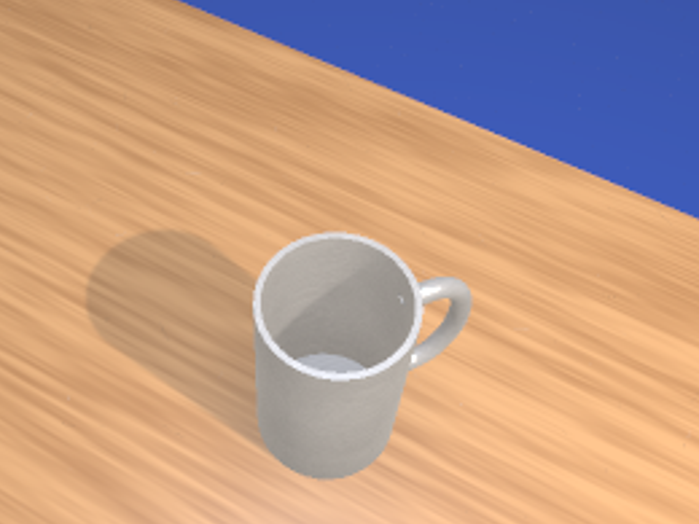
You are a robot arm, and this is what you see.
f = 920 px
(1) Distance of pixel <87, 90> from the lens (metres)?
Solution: 0.586 m
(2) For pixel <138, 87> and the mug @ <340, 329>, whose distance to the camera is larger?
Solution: pixel <138, 87>
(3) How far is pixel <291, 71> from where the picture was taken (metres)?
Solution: 0.606 m
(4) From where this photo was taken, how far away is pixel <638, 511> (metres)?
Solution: 0.463 m
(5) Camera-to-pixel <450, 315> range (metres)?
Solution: 0.444 m
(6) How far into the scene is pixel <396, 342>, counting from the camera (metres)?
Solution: 0.434 m
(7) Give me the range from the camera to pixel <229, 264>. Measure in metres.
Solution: 0.523 m
